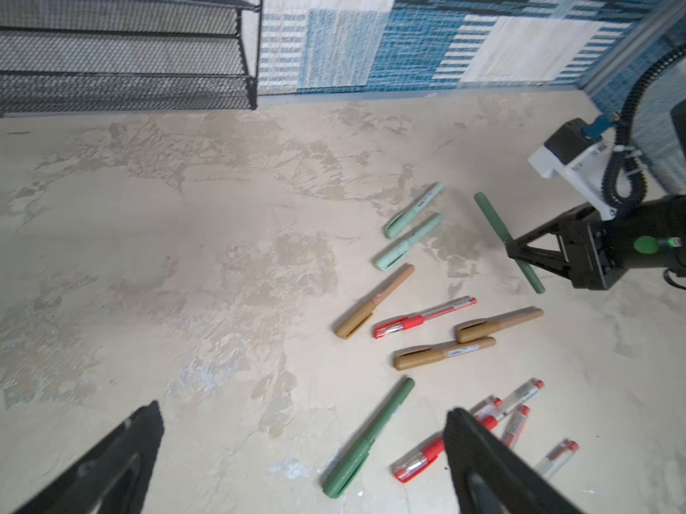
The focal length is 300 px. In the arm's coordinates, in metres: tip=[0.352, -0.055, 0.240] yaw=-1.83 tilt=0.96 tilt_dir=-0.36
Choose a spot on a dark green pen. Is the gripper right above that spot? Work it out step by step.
Dark green pen: at (349, 464)
Spot straight below the gripper: (264, 425)
Offset right in the picture ≈ 0.082 m
Offset up in the picture ≈ -0.031 m
Picture right, in the arm's axes = (cos(yaw), sin(yaw)) = (cos(-1.83), sin(-1.83)) = (-0.256, -0.967)
Picture up, in the arm's axes = (-sin(yaw), cos(yaw)) = (0.967, -0.256)
Move = offset right * picture right + offset up * picture up = 0.082 * (-0.256, -0.967) + (-0.031) * (0.967, -0.256) = (-0.051, -0.071) m
New position = tip + move = (0.352, -0.055) + (-0.051, -0.071) = (0.301, -0.126) m
Distance to move = sqrt((-0.051)^2 + (-0.071)^2) = 0.087 m
Lined up (within 0.02 m)? 0.087 >= 0.02, so no
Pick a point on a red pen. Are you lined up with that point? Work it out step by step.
Red pen: at (405, 322)
Spot straight below the gripper: (264, 425)
Offset right in the picture ≈ 0.159 m
Offset up in the picture ≈ 0.098 m
Picture right, in the arm's axes = (cos(yaw), sin(yaw)) = (cos(-1.83), sin(-1.83)) = (-0.256, -0.967)
Picture up, in the arm's axes = (-sin(yaw), cos(yaw)) = (0.967, -0.256)
Move = offset right * picture right + offset up * picture up = 0.159 * (-0.256, -0.967) + 0.098 * (0.967, -0.256) = (0.054, -0.179) m
New position = tip + move = (0.352, -0.055) + (0.054, -0.179) = (0.406, -0.234) m
Distance to move = sqrt(0.054^2 + (-0.179)^2) = 0.187 m
Lined up (within 0.02 m)? 0.187 >= 0.02, so no
